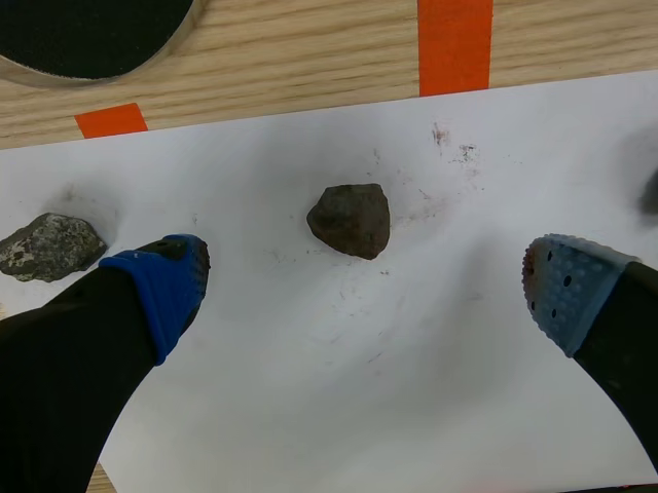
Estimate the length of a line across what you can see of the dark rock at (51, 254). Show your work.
Real size ≈ 2.0 cm
Edge pixels: (38, 217), (60, 278)
Size in pixels = √((60 − 38)² + (278 − 217)²) = 65 px
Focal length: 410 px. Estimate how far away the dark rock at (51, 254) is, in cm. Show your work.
Distance from the camera = focal length × real size ÷ size in pixels = 410 × 2.0 ÷ 65 = 12.6 cm
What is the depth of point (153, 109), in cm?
12.0
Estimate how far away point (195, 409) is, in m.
0.178
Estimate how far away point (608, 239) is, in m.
0.140
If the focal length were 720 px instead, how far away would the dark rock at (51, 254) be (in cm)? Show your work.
Distance from the camera = focal length × real size ÷ size in pixels = 720 × 2.0 ÷ 65 = 22.2 cm
